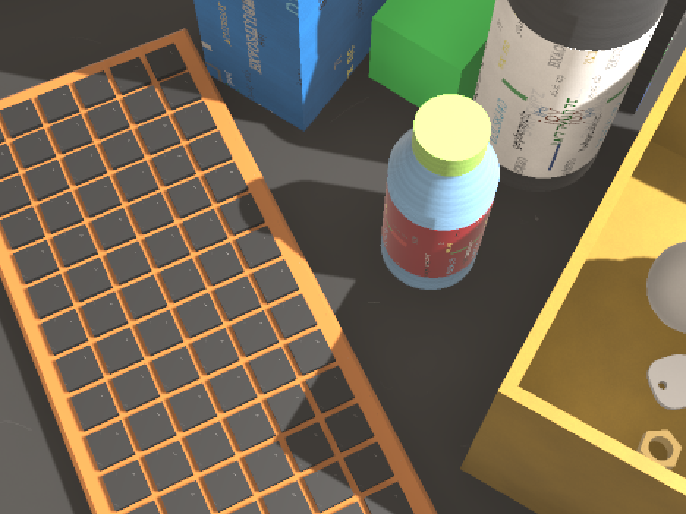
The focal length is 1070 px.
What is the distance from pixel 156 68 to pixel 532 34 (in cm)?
20.4

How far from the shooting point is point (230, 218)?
1.648 feet

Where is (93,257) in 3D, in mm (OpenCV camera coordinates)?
(-116, 0, 497)

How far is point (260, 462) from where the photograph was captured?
45.7cm

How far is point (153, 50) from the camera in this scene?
1.782 feet

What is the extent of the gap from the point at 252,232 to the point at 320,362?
7.1cm

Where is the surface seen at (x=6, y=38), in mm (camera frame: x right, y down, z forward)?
(-177, -115, 562)

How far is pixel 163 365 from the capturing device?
1.553 ft

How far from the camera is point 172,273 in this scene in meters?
0.491

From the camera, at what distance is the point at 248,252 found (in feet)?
1.625

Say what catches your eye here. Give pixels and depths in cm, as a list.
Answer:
- nut (666,441): 47.0 cm
- keyboard (188,336): 48.2 cm
- block (433,31): 50.5 cm

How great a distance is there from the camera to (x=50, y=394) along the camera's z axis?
0.471m

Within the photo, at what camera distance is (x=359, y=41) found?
53.8cm
